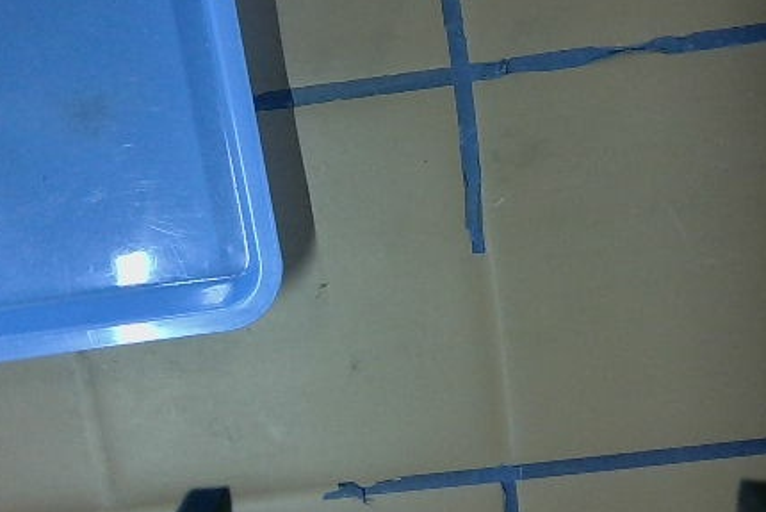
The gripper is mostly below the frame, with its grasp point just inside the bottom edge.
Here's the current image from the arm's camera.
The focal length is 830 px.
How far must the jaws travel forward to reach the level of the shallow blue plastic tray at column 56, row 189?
0.32 m

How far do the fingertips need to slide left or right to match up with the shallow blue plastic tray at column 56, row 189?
0.22 m left

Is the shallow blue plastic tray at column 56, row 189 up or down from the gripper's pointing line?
up

